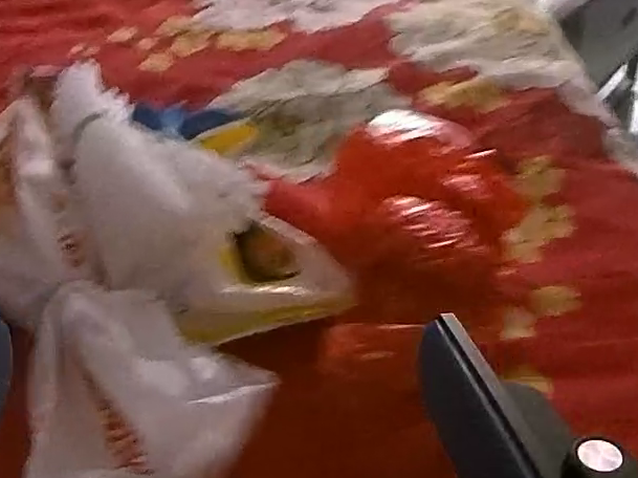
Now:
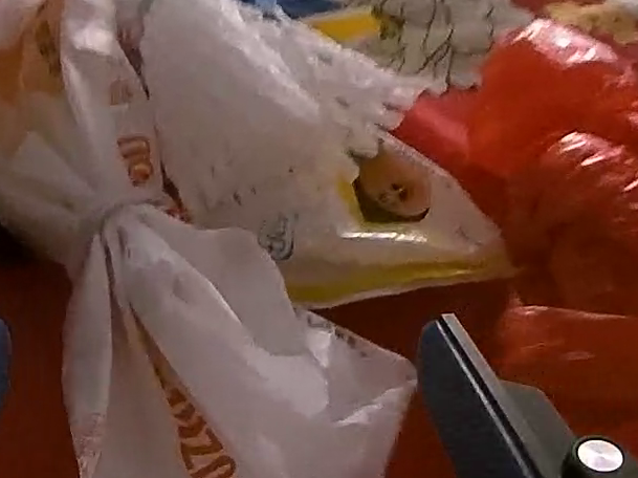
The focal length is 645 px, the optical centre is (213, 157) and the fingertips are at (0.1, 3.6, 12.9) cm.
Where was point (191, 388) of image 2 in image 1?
[106, 391]
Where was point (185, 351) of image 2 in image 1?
[102, 369]
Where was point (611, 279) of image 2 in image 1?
[414, 300]
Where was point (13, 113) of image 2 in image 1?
out of view
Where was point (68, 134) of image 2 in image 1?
[24, 236]
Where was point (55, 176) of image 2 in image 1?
[16, 266]
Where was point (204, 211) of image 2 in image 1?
[120, 280]
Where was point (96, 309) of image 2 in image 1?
[47, 350]
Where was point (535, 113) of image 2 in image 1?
[370, 186]
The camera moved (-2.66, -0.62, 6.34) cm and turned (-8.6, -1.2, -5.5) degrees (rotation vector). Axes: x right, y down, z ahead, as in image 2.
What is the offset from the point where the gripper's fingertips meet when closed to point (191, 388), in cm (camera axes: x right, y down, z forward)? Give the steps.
In image 1: (106, 391)
Lens distortion: large, but it mostly cancels out here
Without the rotation = (106, 391) rotated by (8.6, 1.2, 5.5) degrees = (107, 276)
Disparity in y = 276 - 388 = -112 px
Pixels from centre = 276 - 157 = 119 px
Depth = (focal length * move down - pixels from centre * move ahead) / disparity = (645 * (-0.62) - 119 * 6.34) / (-112) = (-399.9 - 754.46) / (-112) = -1154.36 / (-112) = 10.3 cm
Right of the camera ~ -0.4 cm
Down from the camera ~ 3.9 cm
From the fingertips = (right, down, depth) - fingertips = (-0.4, 3.9, 10.3) - (0.1, 3.6, 12.9) = (-0.5, 0.3, -2.6) cm
Would the fingertips close on that exact spot? maybe
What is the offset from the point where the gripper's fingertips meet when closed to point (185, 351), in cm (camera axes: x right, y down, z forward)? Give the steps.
In image 1: (102, 369)
Lens distortion: small
Without the rotation = (102, 369) rotated by (8.6, 1.2, 5.5) degrees = (105, 255)
Disparity in y = 255 - 351 = -96 px
Pixels from centre = 255 - 157 = 98 px
Depth = (focal length * move down - pixels from centre * move ahead) / disparity = (645 * (-0.62) - 98 * 6.34) / (-96) = (-399.9 - 621.32) / (-96) = -1021.22 / (-96) = 10.6 cm
Right of the camera = (x - centre x) * depth / focal length = (185 - 213) * 10.6 / 645 = -0.5 cm
Down from the camera = (y - centre y) * depth / focal length = (351 - 157) * 10.6 / 645 = 3.2 cm
From the fingertips = (right, down, depth) - fingertips = (-0.5, 3.2, 10.6) - (0.1, 3.6, 12.9) = (-0.6, -0.4, -2.3) cm
Would the fingertips close on that exact spot? yes
